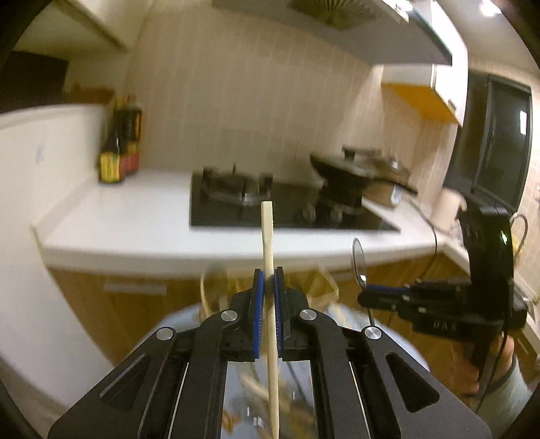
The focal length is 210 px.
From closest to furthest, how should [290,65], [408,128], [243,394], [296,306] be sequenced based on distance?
[296,306] → [243,394] → [290,65] → [408,128]

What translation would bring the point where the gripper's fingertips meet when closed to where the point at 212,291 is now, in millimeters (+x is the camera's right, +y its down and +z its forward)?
(-76, 55, 129)

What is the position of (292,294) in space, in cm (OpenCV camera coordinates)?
(1.1, 3.5, 10.0)

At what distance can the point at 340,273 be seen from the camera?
522mm

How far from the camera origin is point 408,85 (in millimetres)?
721

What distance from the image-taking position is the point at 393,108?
0.978 m

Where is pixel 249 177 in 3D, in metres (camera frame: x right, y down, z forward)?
(-0.066, -0.155, 0.678)

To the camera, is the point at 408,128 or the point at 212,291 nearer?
the point at 212,291

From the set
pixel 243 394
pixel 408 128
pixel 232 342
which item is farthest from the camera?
pixel 408 128

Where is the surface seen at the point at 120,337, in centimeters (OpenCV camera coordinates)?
(-40.4, 30.6, 38.9)

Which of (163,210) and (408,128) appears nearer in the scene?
(163,210)

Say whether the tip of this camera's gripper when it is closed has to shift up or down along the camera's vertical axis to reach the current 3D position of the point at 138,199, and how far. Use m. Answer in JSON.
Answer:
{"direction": "up", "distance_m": 0.099}

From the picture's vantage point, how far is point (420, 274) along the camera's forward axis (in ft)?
2.587

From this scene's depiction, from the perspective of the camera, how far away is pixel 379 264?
0.596 metres

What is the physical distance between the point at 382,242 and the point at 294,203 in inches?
12.04

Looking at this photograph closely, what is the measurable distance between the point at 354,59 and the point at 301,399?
4.316 feet

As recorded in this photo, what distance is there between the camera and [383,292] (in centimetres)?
17.0

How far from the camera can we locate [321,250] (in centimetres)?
44.6

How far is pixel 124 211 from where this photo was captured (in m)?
0.401

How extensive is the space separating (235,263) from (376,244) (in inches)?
15.96

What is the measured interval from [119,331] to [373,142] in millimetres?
1431

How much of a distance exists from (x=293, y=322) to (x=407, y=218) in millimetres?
1082

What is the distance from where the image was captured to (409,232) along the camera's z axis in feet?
2.345

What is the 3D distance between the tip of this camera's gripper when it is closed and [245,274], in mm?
164

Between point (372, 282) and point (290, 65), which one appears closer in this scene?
point (372, 282)

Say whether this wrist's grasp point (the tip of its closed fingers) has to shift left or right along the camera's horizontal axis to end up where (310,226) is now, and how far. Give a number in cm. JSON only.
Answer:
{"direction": "right", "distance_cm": 10.5}

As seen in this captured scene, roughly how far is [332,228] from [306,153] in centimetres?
54.1
